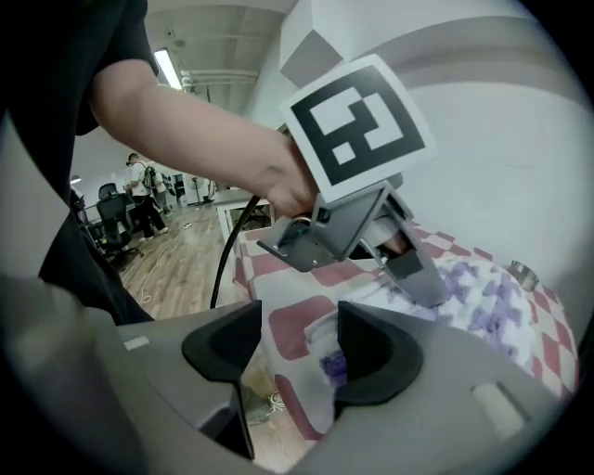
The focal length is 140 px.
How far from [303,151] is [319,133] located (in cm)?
1.6

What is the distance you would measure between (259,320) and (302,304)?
0.110m

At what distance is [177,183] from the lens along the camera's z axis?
4.033 meters

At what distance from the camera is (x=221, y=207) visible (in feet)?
3.233

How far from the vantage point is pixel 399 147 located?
0.211 feet

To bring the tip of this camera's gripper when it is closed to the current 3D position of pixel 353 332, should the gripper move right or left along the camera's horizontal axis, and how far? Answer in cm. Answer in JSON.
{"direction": "right", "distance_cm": 3.4}

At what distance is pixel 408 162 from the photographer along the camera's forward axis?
0.211 feet

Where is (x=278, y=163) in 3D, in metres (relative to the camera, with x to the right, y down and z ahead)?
(-0.015, -0.053, 0.098)

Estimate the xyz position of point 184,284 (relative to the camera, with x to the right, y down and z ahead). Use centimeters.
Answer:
(-123.0, 54.1, 120.9)

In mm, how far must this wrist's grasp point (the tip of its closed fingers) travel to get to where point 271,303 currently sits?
79

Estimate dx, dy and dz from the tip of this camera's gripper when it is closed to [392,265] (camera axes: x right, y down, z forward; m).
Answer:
(0.089, -0.025, 0.001)

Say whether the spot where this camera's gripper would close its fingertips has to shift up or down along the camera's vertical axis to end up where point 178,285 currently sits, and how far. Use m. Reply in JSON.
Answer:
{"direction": "down", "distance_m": 0.500}

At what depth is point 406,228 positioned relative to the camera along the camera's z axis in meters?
0.095

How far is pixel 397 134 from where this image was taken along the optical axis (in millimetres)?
62

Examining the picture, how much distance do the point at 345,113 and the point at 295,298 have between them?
199 mm

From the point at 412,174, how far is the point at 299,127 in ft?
2.050

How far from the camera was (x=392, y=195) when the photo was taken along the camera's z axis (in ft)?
0.265

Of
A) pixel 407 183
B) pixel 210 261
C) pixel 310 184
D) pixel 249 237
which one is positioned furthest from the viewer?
pixel 210 261

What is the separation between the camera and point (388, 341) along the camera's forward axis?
0.036m

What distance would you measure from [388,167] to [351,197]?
2.9 cm

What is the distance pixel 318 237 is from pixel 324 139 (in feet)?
0.227

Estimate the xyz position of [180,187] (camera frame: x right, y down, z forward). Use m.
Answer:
(-4.379, -1.724, 4.133)

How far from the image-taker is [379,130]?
6.6 cm

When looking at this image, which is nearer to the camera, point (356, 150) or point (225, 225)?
point (356, 150)

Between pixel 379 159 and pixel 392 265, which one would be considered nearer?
pixel 379 159

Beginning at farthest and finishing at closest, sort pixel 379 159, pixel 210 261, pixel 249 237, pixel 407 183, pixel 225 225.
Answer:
pixel 210 261 → pixel 225 225 → pixel 407 183 → pixel 249 237 → pixel 379 159

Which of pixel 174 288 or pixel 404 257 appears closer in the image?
pixel 404 257
